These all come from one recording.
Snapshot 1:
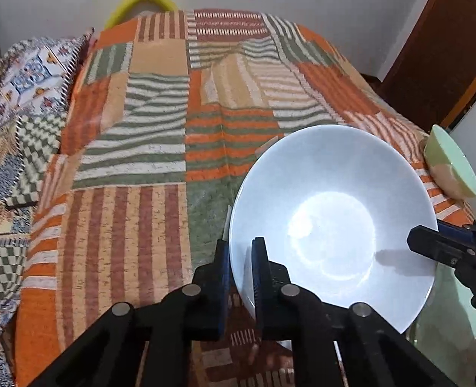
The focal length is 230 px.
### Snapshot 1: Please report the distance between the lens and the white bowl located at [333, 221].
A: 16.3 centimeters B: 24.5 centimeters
A

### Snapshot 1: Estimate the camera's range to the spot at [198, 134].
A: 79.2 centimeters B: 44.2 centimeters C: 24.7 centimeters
C

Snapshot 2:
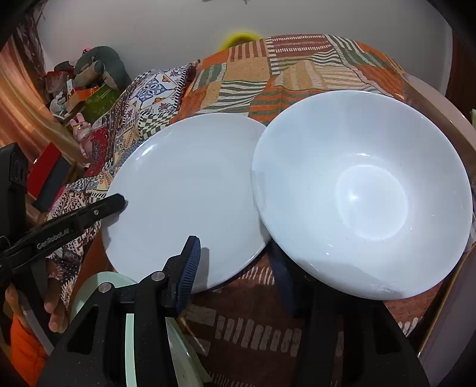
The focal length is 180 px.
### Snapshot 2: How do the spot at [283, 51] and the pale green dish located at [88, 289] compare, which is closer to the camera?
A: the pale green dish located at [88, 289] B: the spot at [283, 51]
A

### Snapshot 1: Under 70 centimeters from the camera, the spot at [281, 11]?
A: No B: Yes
A

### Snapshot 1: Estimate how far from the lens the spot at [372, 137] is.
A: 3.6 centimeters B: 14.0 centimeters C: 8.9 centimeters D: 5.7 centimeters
B

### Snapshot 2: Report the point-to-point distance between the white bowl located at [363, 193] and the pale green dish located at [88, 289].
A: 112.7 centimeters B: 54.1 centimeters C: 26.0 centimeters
C

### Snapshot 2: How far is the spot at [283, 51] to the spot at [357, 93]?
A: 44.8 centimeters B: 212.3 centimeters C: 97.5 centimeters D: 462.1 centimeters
A

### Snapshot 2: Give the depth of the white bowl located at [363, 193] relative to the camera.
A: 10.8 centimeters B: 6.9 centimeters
A

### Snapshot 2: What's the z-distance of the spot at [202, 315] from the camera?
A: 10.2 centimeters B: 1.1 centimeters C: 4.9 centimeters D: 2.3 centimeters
A

